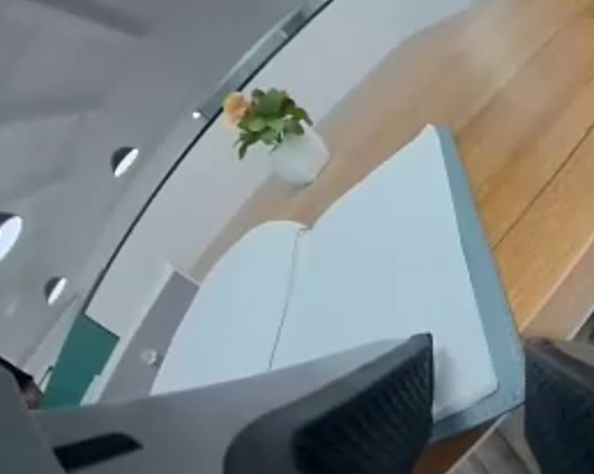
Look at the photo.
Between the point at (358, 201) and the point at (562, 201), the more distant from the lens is the point at (358, 201).
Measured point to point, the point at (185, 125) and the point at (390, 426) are 6.112 m apart.
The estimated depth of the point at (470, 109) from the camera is 0.222 m.
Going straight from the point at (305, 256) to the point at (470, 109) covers 0.162 m.
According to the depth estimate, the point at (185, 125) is 5.675 m from the camera.
